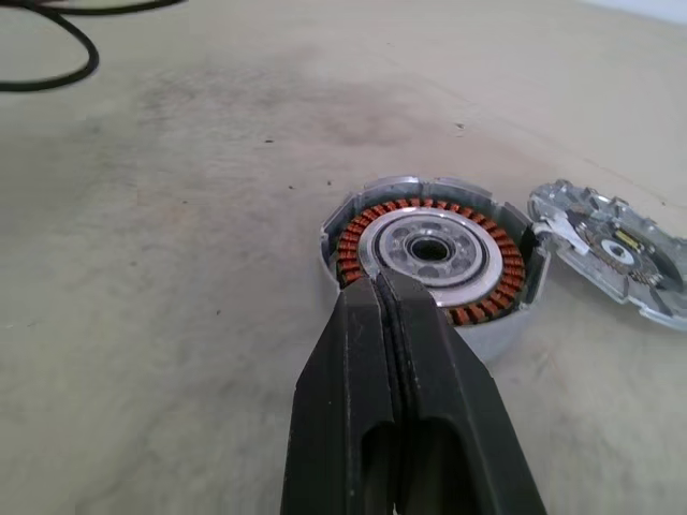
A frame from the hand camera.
The depth of the point at (x=610, y=291) exceeds that of the point at (x=227, y=450) by 2.3 centimeters.
The depth of the point at (x=161, y=244) exceeds that of the point at (x=417, y=377) by 15.3 centimeters.
The depth of the point at (x=133, y=222) exceeds that of the point at (x=627, y=450) by 9.2 centimeters.
